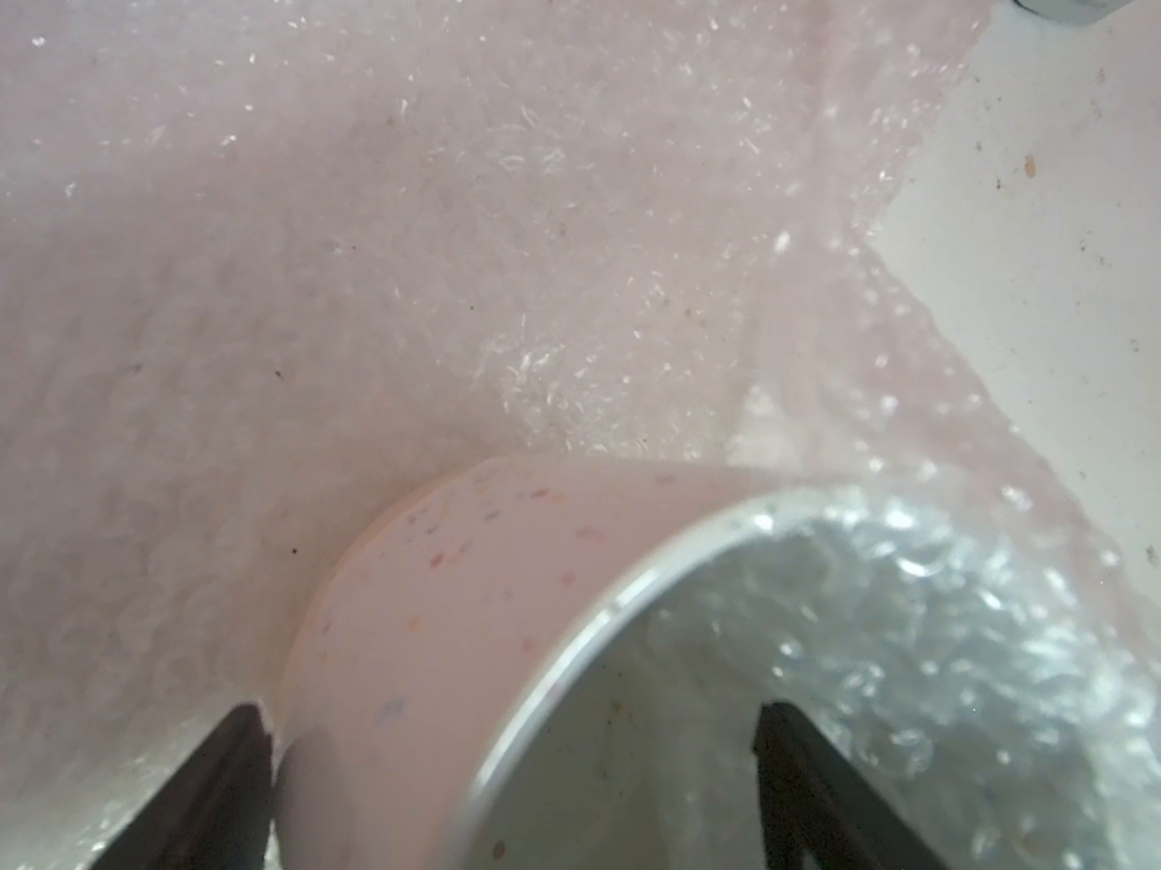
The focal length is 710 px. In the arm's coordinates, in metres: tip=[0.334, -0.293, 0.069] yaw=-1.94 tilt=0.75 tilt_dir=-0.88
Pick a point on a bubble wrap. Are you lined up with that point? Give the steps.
Bubble wrap: pixel (44, 223)
Spot straight below the gripper: (406, 662)
Offset right in the picture ≈ -0.068 m
Offset up in the picture ≈ 0.076 m
Picture right, in the arm's axes = (cos(yaw), sin(yaw)) = (cos(-1.94), sin(-1.94)) = (-0.361, -0.933)
Picture up, in the arm's axes = (-sin(yaw), cos(yaw)) = (0.933, -0.361)
Move = offset right × picture right + offset up × picture up = -0.068 × (-0.361, -0.933) + 0.076 × (0.933, -0.361) = (0.095, 0.036) m
Goal = tip + move = (0.334, -0.293) + (0.095, 0.036) = (0.429, -0.257) m
Distance to move = √(0.095² + 0.036²) = 0.102 m
Lined up (within 0.02 m)? 0.102 ≥ 0.02, so no
